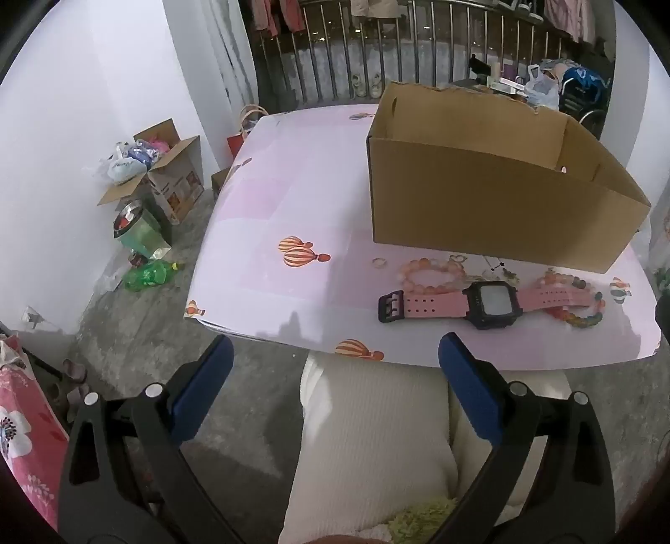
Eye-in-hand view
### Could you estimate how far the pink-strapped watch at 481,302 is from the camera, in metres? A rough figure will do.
0.18 metres

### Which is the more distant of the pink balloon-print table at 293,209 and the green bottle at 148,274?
The green bottle

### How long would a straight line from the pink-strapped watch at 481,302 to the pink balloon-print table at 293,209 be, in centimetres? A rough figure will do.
23 centimetres

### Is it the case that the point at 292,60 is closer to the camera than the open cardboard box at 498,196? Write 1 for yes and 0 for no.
0

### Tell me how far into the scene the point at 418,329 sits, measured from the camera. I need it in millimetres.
194 millimetres

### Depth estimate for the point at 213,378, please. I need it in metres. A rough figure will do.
0.08 metres

